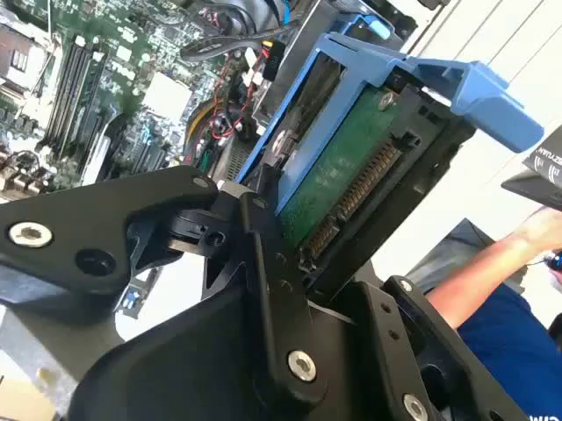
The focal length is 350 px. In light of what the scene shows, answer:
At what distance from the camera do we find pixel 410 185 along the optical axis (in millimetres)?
94

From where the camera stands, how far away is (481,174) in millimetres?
474

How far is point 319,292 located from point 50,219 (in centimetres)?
7.8

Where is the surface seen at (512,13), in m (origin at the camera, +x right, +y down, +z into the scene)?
(0.250, -0.210, 0.369)

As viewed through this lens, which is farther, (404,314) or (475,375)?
(404,314)

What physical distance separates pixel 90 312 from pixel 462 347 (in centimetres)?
9.6

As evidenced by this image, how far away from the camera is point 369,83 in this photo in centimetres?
10.9

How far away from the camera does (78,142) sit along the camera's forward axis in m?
0.424

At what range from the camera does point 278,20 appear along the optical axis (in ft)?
0.972

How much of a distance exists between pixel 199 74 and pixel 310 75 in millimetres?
267

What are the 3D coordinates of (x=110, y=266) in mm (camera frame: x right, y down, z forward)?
(-34, 11, 69)

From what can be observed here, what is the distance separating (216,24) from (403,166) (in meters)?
0.348

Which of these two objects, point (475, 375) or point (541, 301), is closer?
point (475, 375)

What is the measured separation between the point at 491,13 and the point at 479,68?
1.279 feet

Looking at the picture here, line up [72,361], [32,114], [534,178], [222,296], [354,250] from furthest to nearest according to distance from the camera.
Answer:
[534,178] → [32,114] → [354,250] → [222,296] → [72,361]

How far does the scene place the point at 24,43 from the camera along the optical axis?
0.377m

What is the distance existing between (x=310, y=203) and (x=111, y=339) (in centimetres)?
7.0

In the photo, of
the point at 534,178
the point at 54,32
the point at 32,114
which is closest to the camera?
the point at 54,32

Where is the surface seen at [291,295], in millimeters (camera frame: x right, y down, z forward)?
(3, 20, 80)

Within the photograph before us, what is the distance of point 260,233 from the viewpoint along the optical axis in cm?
9.6

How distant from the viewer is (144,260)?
99mm

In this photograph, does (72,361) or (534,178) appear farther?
(534,178)

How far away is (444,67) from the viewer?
0.284 ft
